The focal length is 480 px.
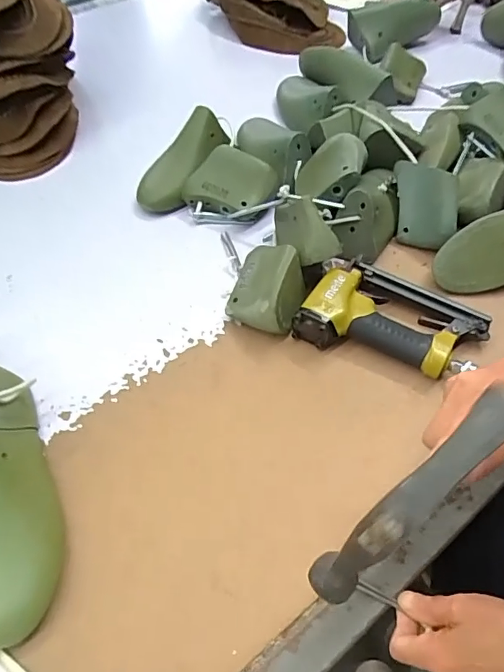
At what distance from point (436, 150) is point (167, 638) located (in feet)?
2.171

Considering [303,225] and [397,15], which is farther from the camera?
[397,15]

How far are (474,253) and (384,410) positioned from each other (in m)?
0.243

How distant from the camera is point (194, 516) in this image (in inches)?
17.51

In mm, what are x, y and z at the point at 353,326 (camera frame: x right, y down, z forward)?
(115, -9, 540)

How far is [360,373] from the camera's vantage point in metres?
0.528

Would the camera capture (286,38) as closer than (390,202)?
No

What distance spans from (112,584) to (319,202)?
485mm

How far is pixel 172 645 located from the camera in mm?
380

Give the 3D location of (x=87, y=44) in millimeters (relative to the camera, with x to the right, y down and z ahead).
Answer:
(-322, -572, 1041)

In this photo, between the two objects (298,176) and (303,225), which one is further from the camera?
(298,176)

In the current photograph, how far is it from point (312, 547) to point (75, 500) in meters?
0.223

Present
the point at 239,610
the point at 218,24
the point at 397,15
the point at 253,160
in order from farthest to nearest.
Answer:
the point at 218,24
the point at 397,15
the point at 253,160
the point at 239,610

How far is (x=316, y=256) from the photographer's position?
0.562 meters

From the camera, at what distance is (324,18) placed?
3.447ft

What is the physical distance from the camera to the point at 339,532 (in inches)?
16.57

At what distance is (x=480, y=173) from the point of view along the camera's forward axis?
2.182 feet

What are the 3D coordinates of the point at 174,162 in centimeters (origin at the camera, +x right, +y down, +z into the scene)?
(-10.6, -23.9, 71.2)

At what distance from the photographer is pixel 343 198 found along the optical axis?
63.9cm

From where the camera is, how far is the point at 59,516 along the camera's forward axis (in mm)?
432

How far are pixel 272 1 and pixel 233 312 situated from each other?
0.739 meters

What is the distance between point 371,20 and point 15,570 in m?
1.002

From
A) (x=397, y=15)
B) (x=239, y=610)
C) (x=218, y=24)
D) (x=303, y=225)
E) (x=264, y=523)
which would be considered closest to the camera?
(x=239, y=610)
